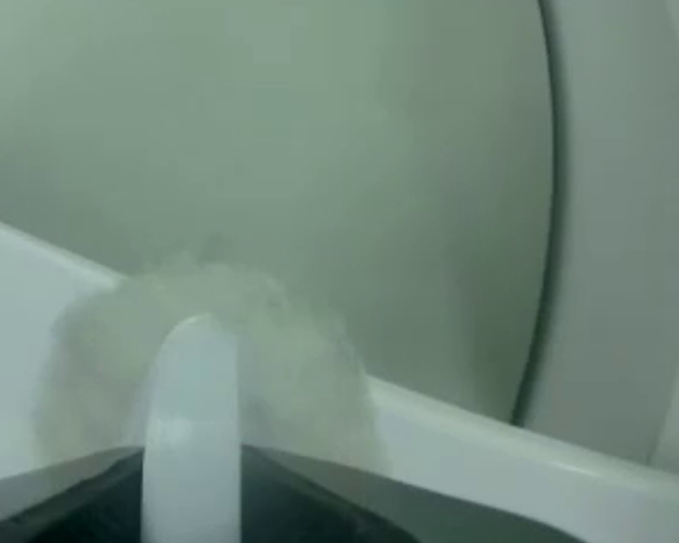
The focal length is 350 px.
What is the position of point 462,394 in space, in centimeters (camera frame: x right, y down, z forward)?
(12.2, 11.5, 34.5)

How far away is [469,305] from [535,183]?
13.5 centimetres

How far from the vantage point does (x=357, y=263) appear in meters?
0.352

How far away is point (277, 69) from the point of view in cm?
36.2

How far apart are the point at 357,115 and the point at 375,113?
1.9 cm

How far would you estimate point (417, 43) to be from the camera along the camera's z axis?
0.358 metres

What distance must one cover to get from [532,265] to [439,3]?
29.2 cm

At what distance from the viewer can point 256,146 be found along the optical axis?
359mm

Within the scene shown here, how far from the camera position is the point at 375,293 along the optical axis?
1.150 ft

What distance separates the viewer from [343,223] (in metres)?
0.354

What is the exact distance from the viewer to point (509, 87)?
354 mm

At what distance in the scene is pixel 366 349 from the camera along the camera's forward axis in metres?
0.348

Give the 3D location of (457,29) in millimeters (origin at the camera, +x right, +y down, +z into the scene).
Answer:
(143, -255, 357)

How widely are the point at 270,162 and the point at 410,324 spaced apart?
0.213 meters

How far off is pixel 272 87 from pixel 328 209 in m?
0.151

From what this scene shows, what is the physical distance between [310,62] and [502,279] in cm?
29.5

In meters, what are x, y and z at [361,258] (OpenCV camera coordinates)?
(0.022, -0.012, 0.352)

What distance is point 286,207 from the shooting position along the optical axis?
1.169ft
